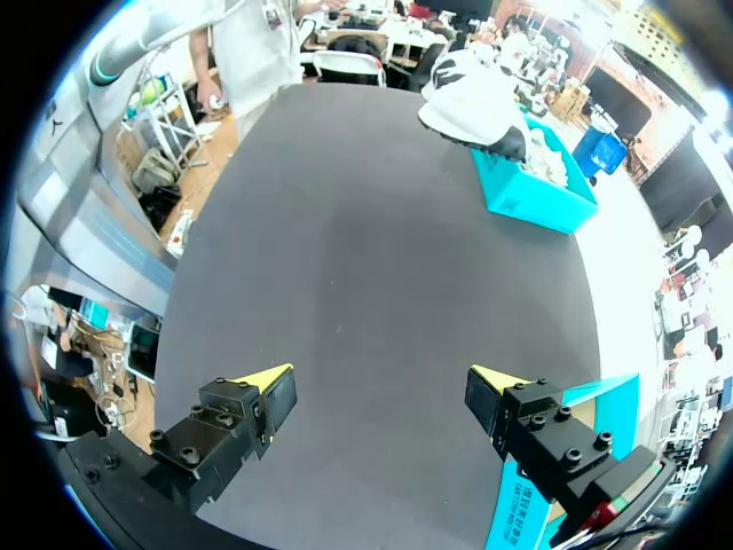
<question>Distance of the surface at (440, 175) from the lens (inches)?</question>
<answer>The surface at (440, 175) sits about 20.6 in away.</answer>
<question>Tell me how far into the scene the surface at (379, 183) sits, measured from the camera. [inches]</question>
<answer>It's 19.1 in away.</answer>
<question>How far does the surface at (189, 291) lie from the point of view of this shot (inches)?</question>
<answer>13.4 in.</answer>
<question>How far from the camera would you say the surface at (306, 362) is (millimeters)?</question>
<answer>Depth: 335 mm.</answer>
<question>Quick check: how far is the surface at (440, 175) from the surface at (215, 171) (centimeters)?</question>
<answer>175.9 cm or so.</answer>
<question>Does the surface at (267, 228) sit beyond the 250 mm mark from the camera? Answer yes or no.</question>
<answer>yes</answer>
